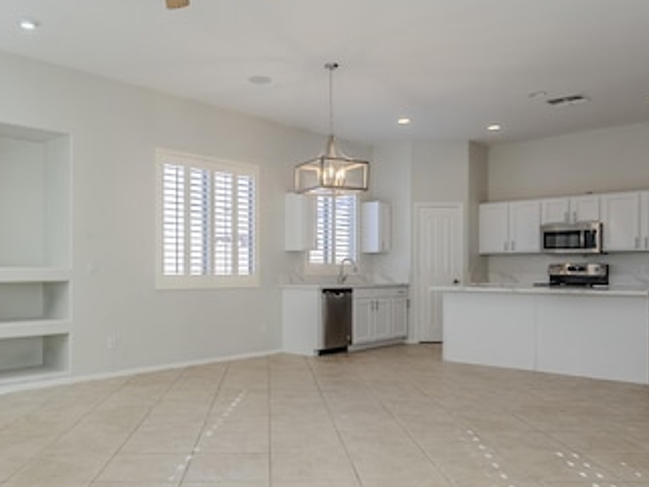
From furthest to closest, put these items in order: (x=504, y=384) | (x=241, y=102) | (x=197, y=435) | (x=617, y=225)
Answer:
1. (x=617, y=225)
2. (x=241, y=102)
3. (x=504, y=384)
4. (x=197, y=435)

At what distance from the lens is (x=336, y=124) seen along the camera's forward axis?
26.4ft

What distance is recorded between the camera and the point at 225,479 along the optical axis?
2.89m

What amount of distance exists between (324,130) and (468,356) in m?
3.81

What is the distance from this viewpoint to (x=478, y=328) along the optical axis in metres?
7.01

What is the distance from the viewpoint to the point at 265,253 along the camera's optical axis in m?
7.54

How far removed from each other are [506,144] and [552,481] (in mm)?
7399

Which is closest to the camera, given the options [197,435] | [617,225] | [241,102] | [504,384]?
[197,435]

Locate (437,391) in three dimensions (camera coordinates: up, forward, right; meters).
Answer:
(-1.42, 5.33, 1.05)

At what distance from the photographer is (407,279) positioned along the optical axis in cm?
898

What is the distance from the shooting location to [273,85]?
6249mm

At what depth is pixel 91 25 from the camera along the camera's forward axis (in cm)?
458

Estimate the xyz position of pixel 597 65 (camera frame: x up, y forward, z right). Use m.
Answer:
(1.75, 5.99, 2.69)

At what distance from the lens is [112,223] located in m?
5.84

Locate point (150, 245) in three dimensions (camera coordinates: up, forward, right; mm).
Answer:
(-34, 6185, -2016)

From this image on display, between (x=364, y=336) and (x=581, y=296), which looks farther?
(x=364, y=336)

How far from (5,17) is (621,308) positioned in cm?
639

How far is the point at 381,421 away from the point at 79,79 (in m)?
4.50

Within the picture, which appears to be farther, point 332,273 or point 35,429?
point 332,273

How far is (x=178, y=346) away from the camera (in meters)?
6.38

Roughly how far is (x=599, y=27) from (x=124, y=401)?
5.17 metres

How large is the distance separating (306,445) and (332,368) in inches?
116
